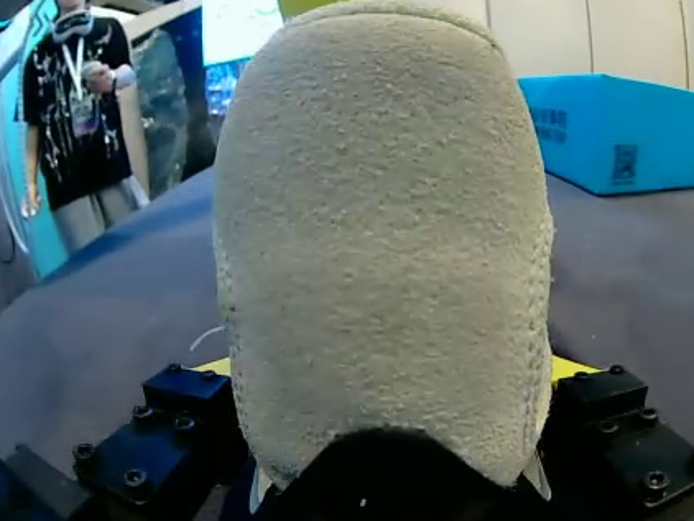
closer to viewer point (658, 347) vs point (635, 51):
point (658, 347)
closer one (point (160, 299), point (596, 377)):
point (596, 377)
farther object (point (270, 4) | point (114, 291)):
point (270, 4)
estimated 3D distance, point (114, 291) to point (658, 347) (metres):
0.37
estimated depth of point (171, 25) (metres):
1.76
